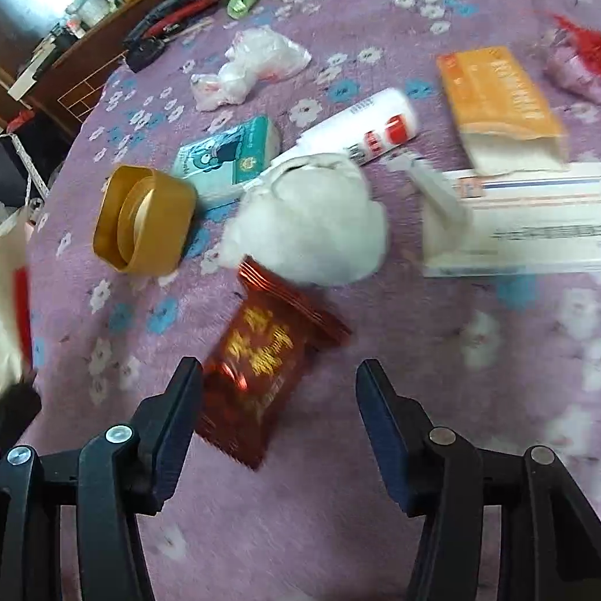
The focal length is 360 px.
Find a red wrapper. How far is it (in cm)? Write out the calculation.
Location: (257, 363)
Edge pixels: (200, 435), (301, 292)
Apparent span = sqrt((301 - 200)^2 + (435 - 292)^2) = 175 px
Real span: about 6.6 cm
Depth = focal length * real span / apparent span = 360 * 6.6 / 175 = 13.6 cm
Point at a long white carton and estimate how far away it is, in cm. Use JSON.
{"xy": [537, 235], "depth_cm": 11.1}
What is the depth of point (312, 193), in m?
0.13
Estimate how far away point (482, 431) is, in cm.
10.4
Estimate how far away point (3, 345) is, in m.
0.12
